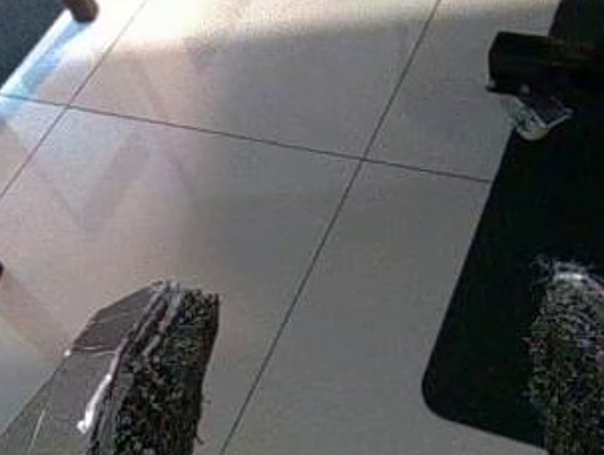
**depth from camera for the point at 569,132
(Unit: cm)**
~102.2 cm

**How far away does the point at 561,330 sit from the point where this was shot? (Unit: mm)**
~100 mm

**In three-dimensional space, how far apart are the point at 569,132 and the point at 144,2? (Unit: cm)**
~75.8 cm

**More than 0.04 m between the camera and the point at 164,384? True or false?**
True

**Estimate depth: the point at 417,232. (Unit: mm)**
~996 mm

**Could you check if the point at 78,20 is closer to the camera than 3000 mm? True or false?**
True

